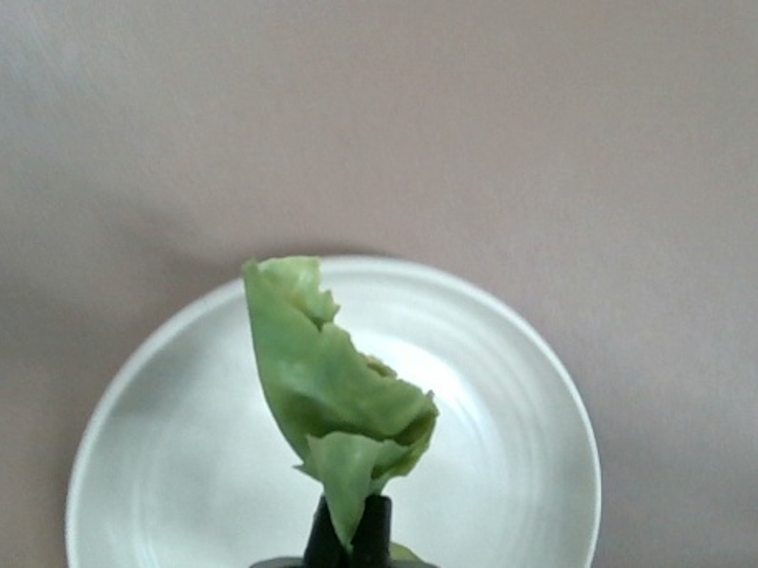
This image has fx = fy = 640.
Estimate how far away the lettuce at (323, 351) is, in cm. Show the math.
Real span ≈ 5.5 cm
Endpoints: (274, 260), (392, 478)
Span in the image = √((392 − 274)² + (478 − 260)²) = 248 px
Distance from the camera = focal length × real span / span in the image = 640 × 5.5 / 248 = 14.2 cm
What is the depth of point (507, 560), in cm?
26.6
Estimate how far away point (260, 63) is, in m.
0.23
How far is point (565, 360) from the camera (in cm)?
27.0
